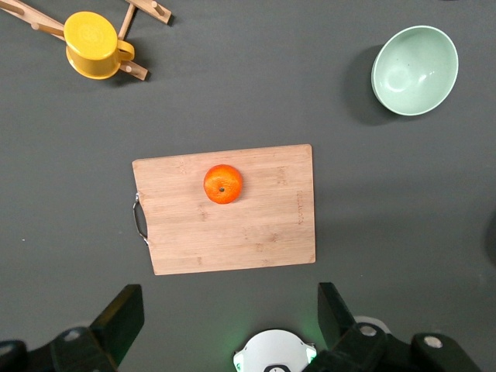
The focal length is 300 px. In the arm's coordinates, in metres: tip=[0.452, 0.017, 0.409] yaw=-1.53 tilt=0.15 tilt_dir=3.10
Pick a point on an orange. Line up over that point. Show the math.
Orange: at (222, 181)
Spot straight below the gripper: (247, 170)
Error right in the picture ≈ -0.040 m
Error up in the picture ≈ -0.009 m
Picture right, in the arm's axes = (cos(yaw), sin(yaw)) = (cos(-1.53), sin(-1.53)) = (0.041, -0.999)
Picture up, in the arm's axes = (-sin(yaw), cos(yaw)) = (0.999, 0.041)
Move = error right · picture right + error up · picture up = -0.040 · (0.041, -0.999) + (-0.009) · (0.999, 0.041) = (-0.011, 0.040) m
Target = tip + move = (0.452, 0.017) + (-0.011, 0.040) = (0.441, 0.057) m
Distance to move = √((-0.011)² + 0.040²) = 0.041 m
Lined up already (within 0.02 m)? 0.041 ≥ 0.02, so no
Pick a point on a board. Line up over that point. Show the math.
Board: at (264, 229)
Spot straight below the gripper: (247, 170)
Error right in the picture ≈ 0.031 m
Error up in the picture ≈ -0.117 m
Picture right, in the arm's axes = (cos(yaw), sin(yaw)) = (cos(-1.53), sin(-1.53)) = (0.041, -0.999)
Picture up, in the arm's axes = (-sin(yaw), cos(yaw)) = (0.999, 0.041)
Move = error right · picture right + error up · picture up = 0.031 · (0.041, -0.999) + (-0.117) · (0.999, 0.041) = (-0.116, -0.036) m
Target = tip + move = (0.452, 0.017) + (-0.116, -0.036) = (0.336, -0.019) m
Distance to move = √((-0.116)² + (-0.036)²) = 0.121 m
Lined up already (within 0.02 m)? 0.121 ≥ 0.02, so no
